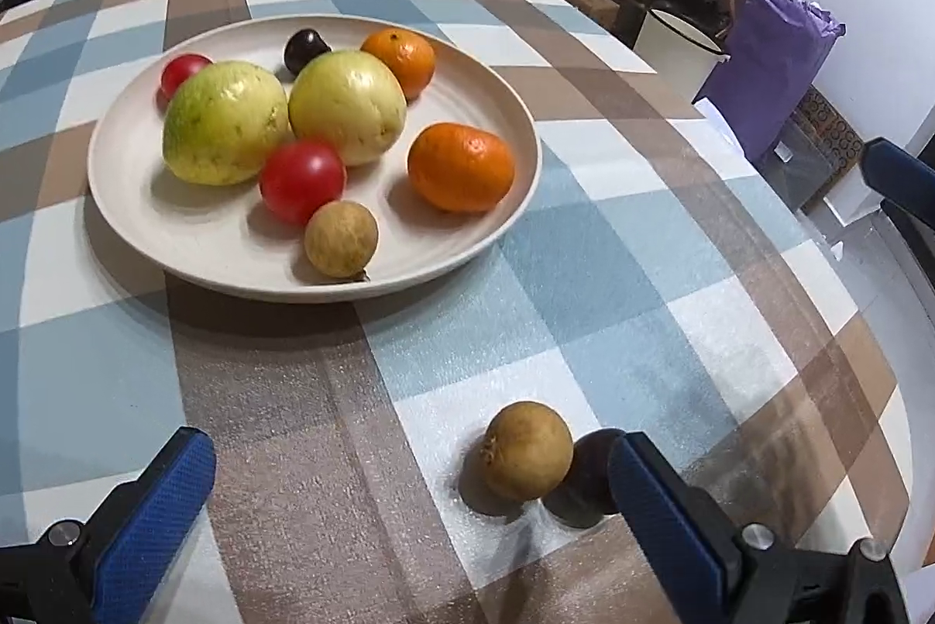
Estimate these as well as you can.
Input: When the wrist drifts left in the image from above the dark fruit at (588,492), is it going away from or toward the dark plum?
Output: Toward
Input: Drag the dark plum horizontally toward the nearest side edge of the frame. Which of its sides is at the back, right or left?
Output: Right
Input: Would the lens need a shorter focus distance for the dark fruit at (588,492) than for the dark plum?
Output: Yes
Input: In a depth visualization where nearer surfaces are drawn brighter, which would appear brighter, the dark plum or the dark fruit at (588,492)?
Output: The dark fruit
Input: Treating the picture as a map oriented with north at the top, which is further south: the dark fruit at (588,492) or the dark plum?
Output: The dark fruit
